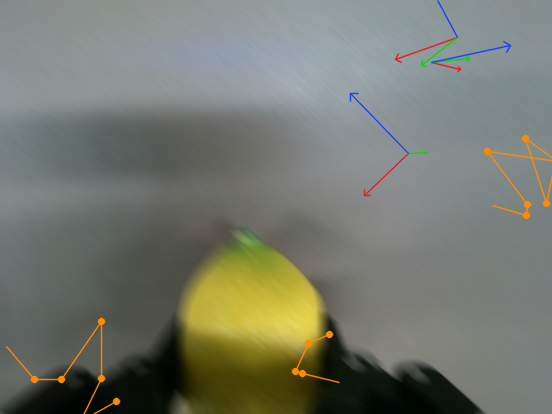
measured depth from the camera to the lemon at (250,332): 4.4 inches
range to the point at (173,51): 5.6 inches
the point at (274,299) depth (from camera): 4.7 inches
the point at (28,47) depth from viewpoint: 5.5 inches
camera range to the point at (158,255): 6.6 inches
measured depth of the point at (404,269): 7.1 inches
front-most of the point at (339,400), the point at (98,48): the point at (339,400)
